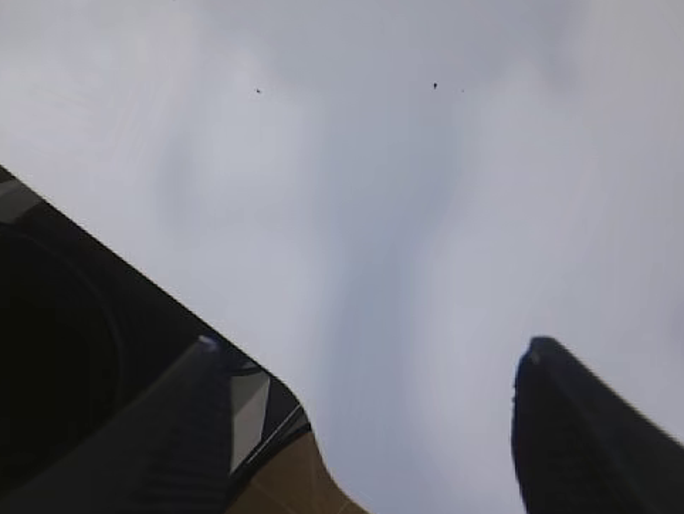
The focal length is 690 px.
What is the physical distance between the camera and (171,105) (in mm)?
328

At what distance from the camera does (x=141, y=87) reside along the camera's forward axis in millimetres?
327

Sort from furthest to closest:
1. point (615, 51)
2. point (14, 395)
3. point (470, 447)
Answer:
point (14, 395) > point (470, 447) > point (615, 51)

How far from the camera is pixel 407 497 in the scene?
0.347 m

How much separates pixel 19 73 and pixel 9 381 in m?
0.246

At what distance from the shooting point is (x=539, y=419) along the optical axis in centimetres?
10.4

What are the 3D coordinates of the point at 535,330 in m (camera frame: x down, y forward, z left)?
(0.035, 0.333, -0.093)

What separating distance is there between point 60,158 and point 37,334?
0.681ft

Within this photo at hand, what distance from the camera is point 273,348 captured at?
1.119 ft

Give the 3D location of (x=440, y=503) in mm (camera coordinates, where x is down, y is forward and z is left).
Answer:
(119, 347, -48)

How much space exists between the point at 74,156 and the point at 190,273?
77 millimetres

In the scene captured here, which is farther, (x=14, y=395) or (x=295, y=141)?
(x=14, y=395)

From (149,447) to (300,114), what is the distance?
255mm

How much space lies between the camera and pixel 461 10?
31.4cm

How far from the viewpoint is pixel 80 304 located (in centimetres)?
48.9

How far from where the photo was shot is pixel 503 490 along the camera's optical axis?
34.4 cm

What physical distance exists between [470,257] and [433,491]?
116 millimetres

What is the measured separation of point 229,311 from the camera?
1.114 ft

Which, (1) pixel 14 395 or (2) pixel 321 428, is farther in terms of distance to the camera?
(1) pixel 14 395

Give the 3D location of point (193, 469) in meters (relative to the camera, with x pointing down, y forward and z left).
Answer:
(0.029, 0.099, 0.020)

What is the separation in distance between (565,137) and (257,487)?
40.85 inches

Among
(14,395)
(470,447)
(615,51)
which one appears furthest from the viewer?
(14,395)
